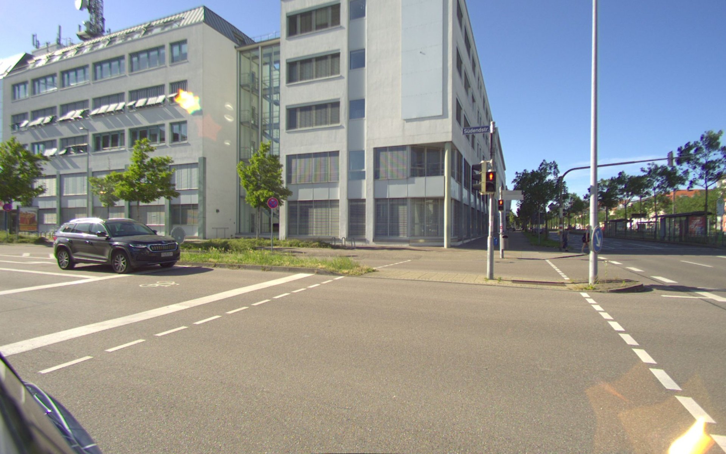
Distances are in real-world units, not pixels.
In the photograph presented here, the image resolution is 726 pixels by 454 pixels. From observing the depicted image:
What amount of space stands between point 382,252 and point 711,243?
28.3 m

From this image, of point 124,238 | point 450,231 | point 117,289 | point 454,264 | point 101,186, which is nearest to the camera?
point 117,289

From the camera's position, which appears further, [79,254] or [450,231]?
[450,231]

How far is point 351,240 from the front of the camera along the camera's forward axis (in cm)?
2702

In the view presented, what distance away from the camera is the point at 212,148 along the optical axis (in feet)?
111

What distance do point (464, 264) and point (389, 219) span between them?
434 inches

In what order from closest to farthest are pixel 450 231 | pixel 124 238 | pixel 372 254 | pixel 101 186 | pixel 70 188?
pixel 124 238, pixel 372 254, pixel 450 231, pixel 101 186, pixel 70 188

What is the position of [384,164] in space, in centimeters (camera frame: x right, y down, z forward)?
(191, -419, 2643)

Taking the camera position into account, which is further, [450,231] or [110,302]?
[450,231]

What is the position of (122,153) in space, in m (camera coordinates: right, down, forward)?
(-22.81, -6.83, 36.68)

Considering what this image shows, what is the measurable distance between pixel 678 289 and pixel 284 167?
82.1 feet

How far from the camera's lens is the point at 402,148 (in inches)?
1024

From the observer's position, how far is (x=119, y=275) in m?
11.4

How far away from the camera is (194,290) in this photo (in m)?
8.83

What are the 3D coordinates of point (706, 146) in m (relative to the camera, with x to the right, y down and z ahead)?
(27.89, -6.17, 30.13)

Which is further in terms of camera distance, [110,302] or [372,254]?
[372,254]

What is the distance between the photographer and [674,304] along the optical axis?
709cm

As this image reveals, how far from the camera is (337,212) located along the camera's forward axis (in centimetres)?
2811

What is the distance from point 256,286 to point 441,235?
1939 cm

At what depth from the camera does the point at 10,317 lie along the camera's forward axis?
6.41 metres

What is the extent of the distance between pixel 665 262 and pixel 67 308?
2083cm

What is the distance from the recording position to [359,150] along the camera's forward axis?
27.0 metres

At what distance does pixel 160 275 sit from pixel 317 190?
17.8 metres
